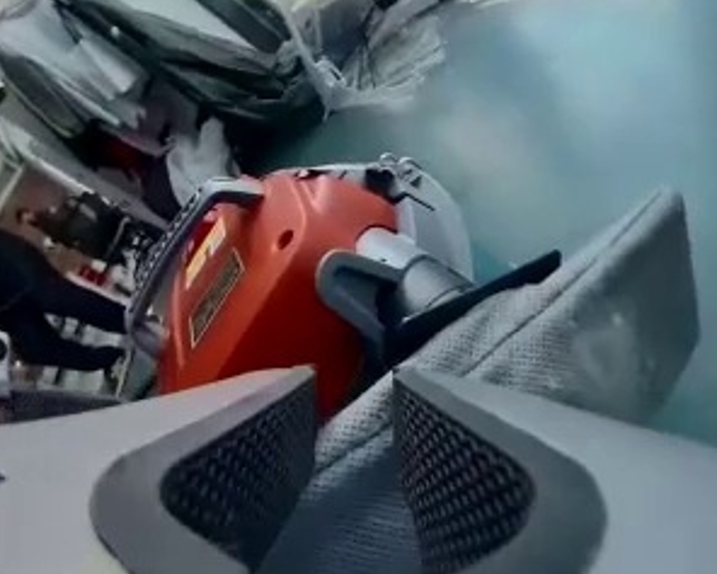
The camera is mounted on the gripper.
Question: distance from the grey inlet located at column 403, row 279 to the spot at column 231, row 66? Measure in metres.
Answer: About 1.254 metres.

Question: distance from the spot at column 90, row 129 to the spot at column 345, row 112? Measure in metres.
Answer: About 1.218 metres.

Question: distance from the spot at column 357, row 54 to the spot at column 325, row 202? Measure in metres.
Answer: About 1.106 metres.

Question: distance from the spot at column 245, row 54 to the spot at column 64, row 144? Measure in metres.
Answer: About 1.172 metres.

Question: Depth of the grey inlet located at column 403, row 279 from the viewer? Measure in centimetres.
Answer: I'd estimate 17.6 centimetres.

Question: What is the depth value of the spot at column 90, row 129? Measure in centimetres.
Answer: Somewhere near 133.6 centimetres.

